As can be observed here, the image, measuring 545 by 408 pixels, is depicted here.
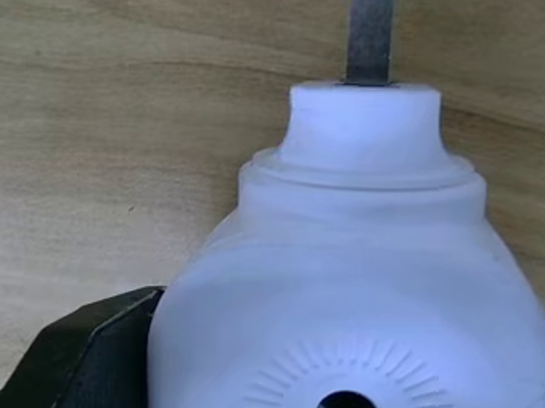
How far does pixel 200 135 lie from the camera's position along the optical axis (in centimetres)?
11.8

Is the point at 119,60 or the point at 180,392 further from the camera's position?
the point at 119,60

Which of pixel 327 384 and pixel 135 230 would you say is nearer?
pixel 327 384

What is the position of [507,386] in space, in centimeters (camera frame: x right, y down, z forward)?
(2.9, 2.3, 7.6)

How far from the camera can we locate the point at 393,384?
0.078 metres

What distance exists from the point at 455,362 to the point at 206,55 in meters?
0.070

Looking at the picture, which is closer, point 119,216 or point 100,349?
point 100,349

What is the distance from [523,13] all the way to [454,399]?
67mm

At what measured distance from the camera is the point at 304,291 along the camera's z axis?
7.7 centimetres

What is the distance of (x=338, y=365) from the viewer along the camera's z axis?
0.255 ft

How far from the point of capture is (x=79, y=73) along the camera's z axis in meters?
0.119

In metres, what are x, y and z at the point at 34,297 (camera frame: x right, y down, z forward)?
(-0.047, 0.019, 0.129)

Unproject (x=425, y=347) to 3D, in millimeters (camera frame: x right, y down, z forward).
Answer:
(19, 18, 76)

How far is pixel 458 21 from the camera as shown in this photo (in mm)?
107

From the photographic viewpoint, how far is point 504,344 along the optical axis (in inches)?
2.98

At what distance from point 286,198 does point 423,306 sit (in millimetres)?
22

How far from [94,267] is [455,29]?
0.265 feet

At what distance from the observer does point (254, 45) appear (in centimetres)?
11.3

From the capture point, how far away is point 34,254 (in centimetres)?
12.7
